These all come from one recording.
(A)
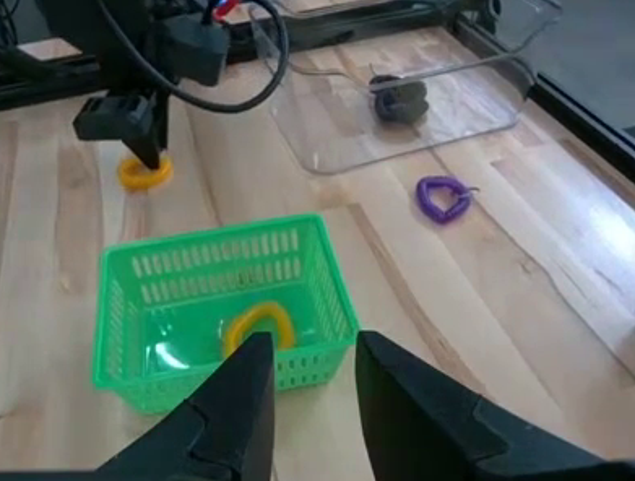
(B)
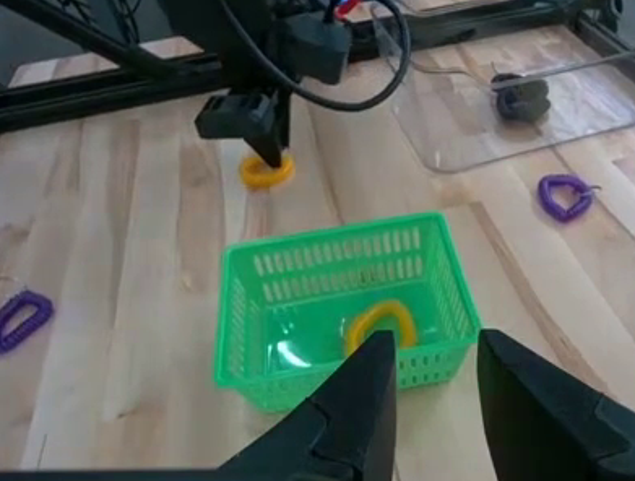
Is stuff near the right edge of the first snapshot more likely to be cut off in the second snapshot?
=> Yes.
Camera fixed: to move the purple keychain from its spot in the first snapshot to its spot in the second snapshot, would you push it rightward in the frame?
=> Yes.
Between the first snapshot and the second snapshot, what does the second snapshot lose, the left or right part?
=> Right.
